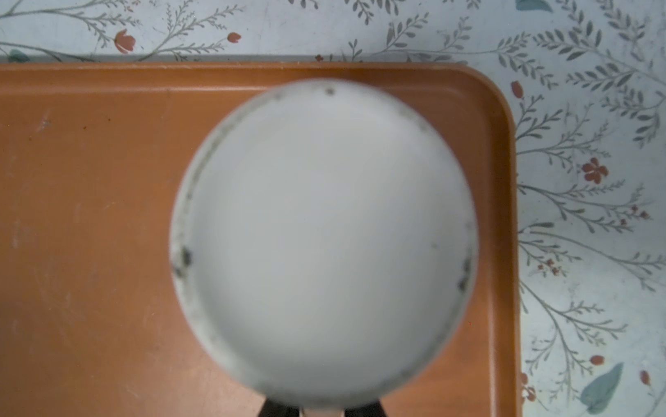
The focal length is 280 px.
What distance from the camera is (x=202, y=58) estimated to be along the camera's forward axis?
15.0cm

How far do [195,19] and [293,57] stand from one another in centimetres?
5.6

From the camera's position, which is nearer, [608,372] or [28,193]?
[28,193]

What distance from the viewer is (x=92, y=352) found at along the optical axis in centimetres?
13.7

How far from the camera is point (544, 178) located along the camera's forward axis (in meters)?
0.16

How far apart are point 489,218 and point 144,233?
187 mm

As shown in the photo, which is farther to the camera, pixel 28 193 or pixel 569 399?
pixel 569 399

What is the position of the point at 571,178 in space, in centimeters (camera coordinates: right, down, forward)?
(13.8, -1.6, 16.6)

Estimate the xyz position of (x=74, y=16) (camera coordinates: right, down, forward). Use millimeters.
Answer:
(-140, -97, 144)

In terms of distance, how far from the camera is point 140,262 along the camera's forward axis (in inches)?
5.53

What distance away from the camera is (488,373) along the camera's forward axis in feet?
0.51

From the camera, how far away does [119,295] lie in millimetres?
139

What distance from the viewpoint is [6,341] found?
0.13 m

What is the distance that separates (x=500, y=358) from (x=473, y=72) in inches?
5.71

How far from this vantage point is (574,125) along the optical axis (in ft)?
0.55

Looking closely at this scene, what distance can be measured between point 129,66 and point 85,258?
9.4 cm

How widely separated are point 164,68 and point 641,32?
0.884ft

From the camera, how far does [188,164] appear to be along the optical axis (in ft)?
0.47

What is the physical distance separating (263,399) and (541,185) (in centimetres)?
19.2

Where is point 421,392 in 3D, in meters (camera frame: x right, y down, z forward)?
(0.049, 0.095, 0.152)

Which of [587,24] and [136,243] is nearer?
[136,243]
